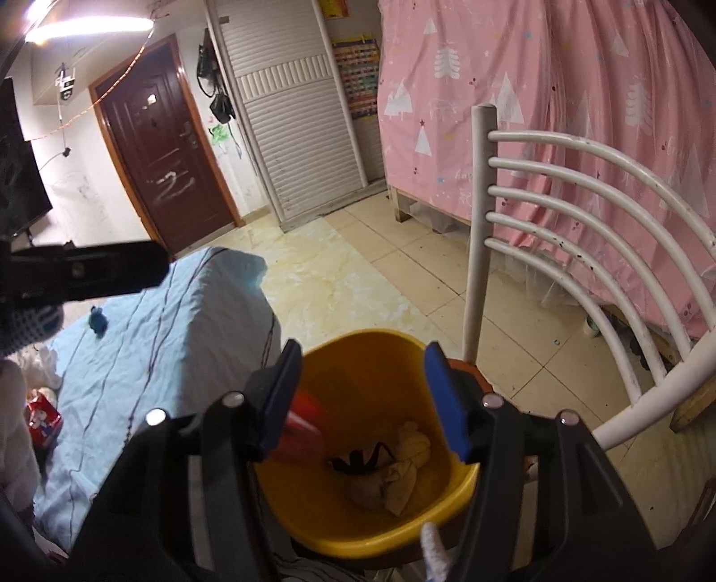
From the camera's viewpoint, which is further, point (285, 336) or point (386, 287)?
point (386, 287)

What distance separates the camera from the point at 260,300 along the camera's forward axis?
1.374ft

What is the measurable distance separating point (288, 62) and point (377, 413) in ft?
6.645

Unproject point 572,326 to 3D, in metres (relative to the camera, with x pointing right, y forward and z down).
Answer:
(0.866, 0.885, 0.181)

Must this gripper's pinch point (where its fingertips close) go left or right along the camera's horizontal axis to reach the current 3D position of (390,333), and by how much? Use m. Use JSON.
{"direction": "right", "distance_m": 0.029}

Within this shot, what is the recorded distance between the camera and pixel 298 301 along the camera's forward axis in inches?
55.02

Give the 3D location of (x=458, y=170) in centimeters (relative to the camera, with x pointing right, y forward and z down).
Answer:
(42.1, 109.7, -49.1)

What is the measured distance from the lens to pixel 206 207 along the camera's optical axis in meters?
2.200

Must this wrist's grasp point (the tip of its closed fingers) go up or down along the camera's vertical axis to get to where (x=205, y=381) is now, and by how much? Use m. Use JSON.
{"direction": "down", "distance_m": 0.047}

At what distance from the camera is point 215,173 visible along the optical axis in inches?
80.89

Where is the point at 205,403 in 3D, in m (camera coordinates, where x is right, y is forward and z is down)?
(-0.126, 0.179, 0.097)

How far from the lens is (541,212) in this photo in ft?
2.626

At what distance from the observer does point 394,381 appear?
349 millimetres

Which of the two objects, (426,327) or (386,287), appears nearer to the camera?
(426,327)

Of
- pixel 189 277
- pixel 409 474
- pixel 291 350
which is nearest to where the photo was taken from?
pixel 291 350

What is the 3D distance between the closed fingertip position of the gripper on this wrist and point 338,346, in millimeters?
187

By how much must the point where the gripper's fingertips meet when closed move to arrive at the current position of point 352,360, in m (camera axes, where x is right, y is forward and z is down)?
(-0.013, 0.197, 0.058)

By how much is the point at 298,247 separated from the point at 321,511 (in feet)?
5.583

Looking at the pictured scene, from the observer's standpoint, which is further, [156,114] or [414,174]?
[156,114]

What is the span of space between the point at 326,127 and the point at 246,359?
190.7cm

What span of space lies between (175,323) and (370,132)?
215.2cm

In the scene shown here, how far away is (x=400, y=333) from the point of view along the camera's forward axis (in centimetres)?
29.0

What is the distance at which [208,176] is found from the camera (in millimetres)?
2075

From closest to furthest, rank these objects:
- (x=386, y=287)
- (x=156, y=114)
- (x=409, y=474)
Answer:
(x=409, y=474)
(x=386, y=287)
(x=156, y=114)

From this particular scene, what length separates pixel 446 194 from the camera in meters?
1.220

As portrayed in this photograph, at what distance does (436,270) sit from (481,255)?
100.7 centimetres

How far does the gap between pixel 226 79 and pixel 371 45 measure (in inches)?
44.09
